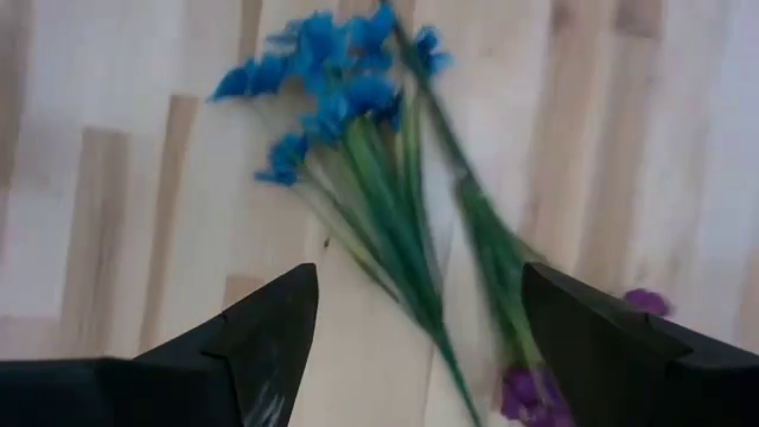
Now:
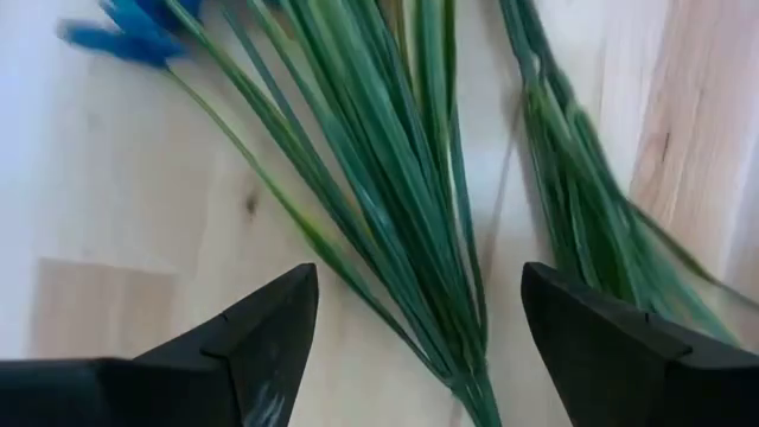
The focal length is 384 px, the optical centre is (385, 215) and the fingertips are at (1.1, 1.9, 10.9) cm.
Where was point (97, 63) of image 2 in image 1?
[264, 187]
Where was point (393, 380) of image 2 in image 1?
[396, 332]
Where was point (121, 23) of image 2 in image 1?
[274, 168]
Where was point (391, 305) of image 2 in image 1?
[398, 292]
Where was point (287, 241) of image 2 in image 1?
[344, 262]
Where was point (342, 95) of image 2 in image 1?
[371, 194]
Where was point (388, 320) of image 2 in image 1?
[396, 300]
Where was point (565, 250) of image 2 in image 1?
[484, 265]
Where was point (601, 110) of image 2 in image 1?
[500, 193]
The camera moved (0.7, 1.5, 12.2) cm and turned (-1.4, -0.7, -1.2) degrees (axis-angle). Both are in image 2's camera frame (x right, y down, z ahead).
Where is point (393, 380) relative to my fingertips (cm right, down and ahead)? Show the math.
In image 1: (396, 332)
Lens distortion: small
With the camera's turn undone = (396, 332) rotated by (1.4, 0.7, 1.2) degrees = (398, 322)
Disparity in y = 322 - 380 = -58 px
Pixels from centre = 322 - 215 = 107 px
Depth = (focal length * move down - pixels from centre * move ahead) / disparity = (384 * 1.5 - 107 * 12.2) / (-58) = (576 - 1305.4) / (-58) = -729.4 / (-58) = 12.6 cm
Right of the camera = (x - centre x) * depth / focal length = (393 - 385) * 12.6 / 384 = 0.3 cm
Down from the camera = (y - centre y) * depth / focal length = (380 - 215) * 12.6 / 384 = 5.4 cm
Offset = (right, down, depth) - fingertips = (0.3, 5.4, 12.6) - (1.1, 1.9, 10.9) = (-0.8, 3.5, 1.7) cm
Between the fingers? no
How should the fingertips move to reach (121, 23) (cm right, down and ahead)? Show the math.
In image 1: (274, 168)
Lens distortion: small
With the camera's turn undone = (274, 168) rotated by (1.4, 0.7, 1.2) degrees = (280, 156)
Disparity in x = 280 - 121 = 159 px
Pixels from centre = 280 - 385 = -105 px
Depth = (focal length * move right - pixels from centre * move ahead) / disparity = (384 * 0.7 - (-105) * 12.2) / 159 = (268.8 - (-1281)) / 159 = 1549.8 / 159 = 9.7 cm
Right of the camera ~ -6.8 cm
Down from the camera ~ -5.0 cm
Offset = (right, down, depth) - fingertips = (-6.8, -5.0, 9.7) - (1.1, 1.9, 10.9) = (-7.9, -6.9, -1.2) cm
Between the fingers? no
